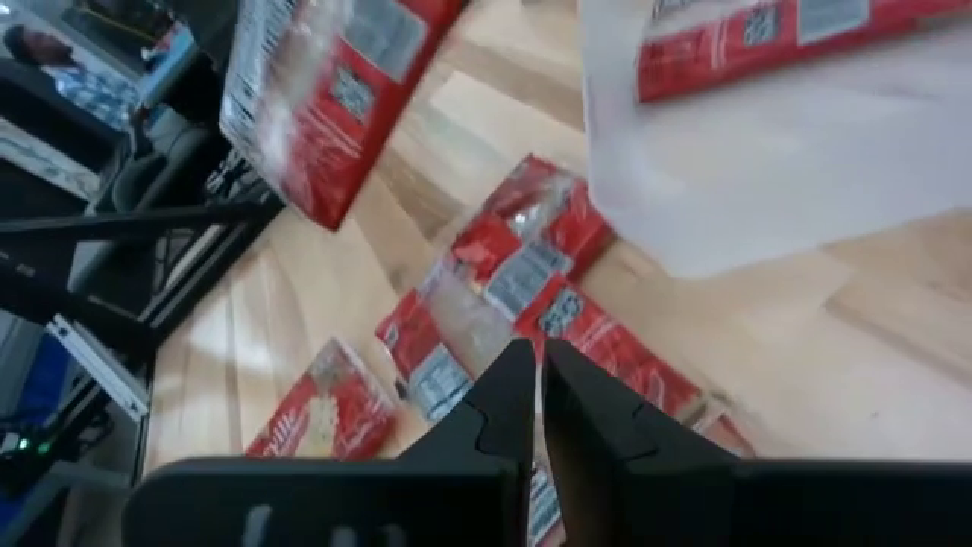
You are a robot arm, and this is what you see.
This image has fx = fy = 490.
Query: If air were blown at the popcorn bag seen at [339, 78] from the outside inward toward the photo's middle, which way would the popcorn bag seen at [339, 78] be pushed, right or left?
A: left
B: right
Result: B
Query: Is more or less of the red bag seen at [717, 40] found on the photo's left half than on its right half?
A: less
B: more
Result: A
